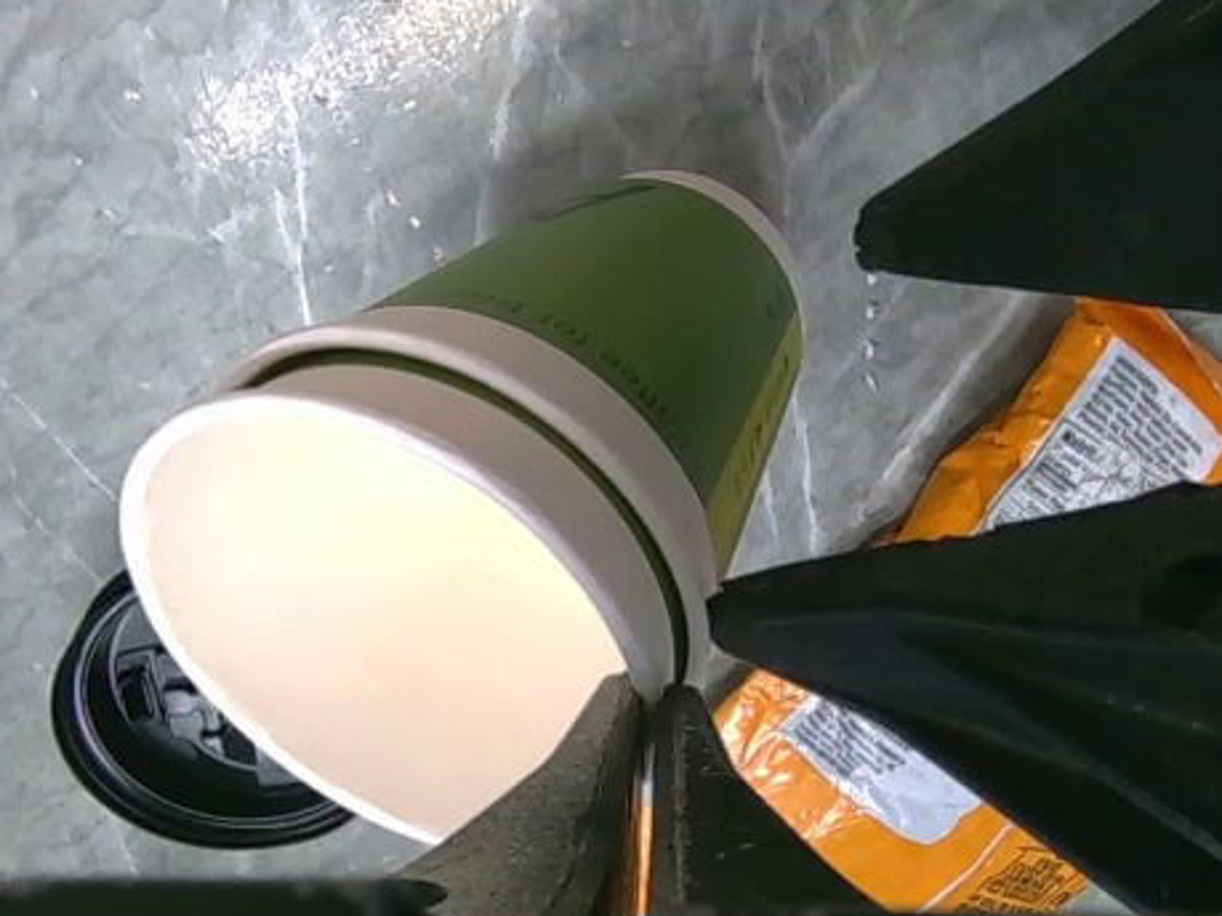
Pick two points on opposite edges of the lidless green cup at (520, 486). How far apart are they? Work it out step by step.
True span ~ 12.7 cm
Opposite edges: (201, 687), (796, 313)
Span in the image = sqrt((796 - 201)**2 + (687 - 313)**2) = 703 px
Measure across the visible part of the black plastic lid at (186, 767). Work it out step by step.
True span ~ 7.9 cm
Opposite edges: (73, 644), (259, 846)
Span in the image = sqrt((259 - 73)**2 + (846 - 644)**2) = 275 px
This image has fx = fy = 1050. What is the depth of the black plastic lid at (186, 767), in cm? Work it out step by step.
Depth = focal length * true span / span in the image = 1050 * 7.9 / 275 = 30.2 cm
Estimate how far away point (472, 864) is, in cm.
8.2
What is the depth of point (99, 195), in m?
0.248
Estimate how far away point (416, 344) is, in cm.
13.6
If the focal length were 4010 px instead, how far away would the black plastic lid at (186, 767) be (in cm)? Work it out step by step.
Depth = focal length * true span / span in the image = 4010 * 7.9 / 275 = 115.2 cm
